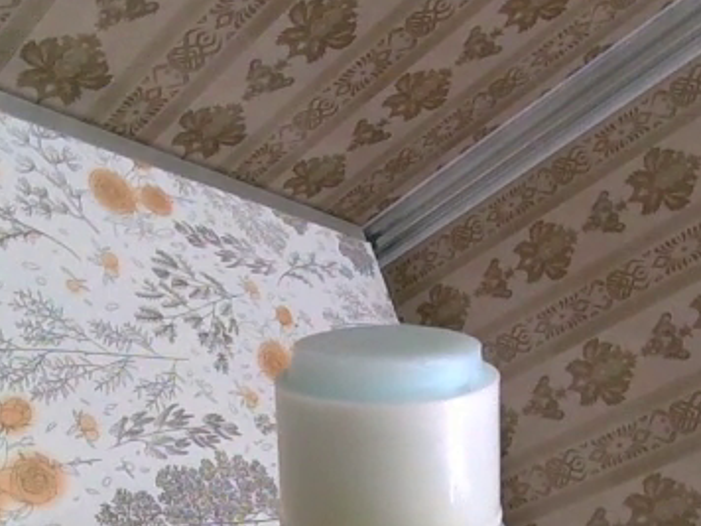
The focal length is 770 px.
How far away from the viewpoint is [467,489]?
74mm

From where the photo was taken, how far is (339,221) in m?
0.863

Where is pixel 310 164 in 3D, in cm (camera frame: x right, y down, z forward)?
(-4.0, -9.7, 78.2)

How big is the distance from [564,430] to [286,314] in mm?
303

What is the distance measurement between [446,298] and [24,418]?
0.529 metres

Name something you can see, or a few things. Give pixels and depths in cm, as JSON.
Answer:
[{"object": "glue stick", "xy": [390, 456], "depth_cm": 7.1}]

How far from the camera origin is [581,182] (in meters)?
0.790

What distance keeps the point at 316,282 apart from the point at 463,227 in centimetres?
21.8

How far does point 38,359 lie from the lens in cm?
45.6

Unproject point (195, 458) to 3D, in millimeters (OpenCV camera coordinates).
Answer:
(-103, 130, 504)

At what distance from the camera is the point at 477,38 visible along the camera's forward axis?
2.290 feet

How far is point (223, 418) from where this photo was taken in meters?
0.545

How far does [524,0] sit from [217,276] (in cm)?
35.1

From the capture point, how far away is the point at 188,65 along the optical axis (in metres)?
0.624

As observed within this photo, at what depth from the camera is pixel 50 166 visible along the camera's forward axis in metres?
0.552

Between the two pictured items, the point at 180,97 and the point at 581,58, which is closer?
the point at 180,97

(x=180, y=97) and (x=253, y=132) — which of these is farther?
(x=253, y=132)

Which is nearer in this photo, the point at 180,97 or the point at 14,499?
the point at 14,499
